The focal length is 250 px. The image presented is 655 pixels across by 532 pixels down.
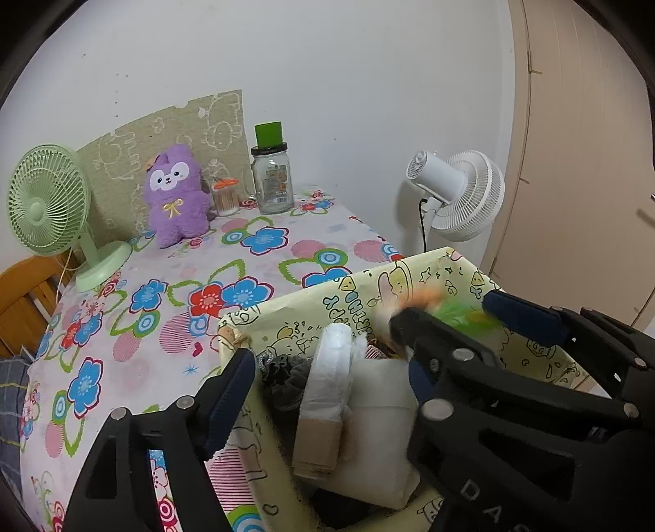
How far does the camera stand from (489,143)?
768 millimetres

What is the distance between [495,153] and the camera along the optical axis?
81.0 centimetres

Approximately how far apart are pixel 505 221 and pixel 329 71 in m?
0.987

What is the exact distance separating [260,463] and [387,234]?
845mm

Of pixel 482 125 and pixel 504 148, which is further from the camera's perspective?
pixel 504 148

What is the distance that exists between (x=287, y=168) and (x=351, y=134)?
0.870 feet

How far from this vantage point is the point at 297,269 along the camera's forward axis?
35.2cm

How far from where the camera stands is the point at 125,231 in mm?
481

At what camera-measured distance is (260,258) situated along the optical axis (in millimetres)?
378

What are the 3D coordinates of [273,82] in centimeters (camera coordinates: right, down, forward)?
(-13.3, -47.6, 43.6)

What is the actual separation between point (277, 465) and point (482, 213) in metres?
0.664

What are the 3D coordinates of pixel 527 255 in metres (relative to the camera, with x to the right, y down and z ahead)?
(0.892, -0.140, 0.882)

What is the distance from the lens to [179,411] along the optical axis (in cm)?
6.6

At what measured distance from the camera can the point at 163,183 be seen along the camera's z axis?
39.7cm

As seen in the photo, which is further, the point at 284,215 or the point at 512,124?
the point at 512,124

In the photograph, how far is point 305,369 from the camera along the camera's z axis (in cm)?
15.8

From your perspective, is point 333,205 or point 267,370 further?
point 333,205

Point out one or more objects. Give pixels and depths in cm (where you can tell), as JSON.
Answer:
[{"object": "cream pouch", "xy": [380, 429], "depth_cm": 11.5}, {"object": "small orange-lidded jar", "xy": [224, 196], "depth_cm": 49.1}, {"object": "green tissue pack", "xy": [454, 313]}, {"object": "purple plush", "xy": [176, 196], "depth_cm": 40.6}, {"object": "yellow cartoon-print fabric basket", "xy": [360, 294], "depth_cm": 18.2}, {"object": "white soft pack", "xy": [331, 368], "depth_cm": 14.2}]
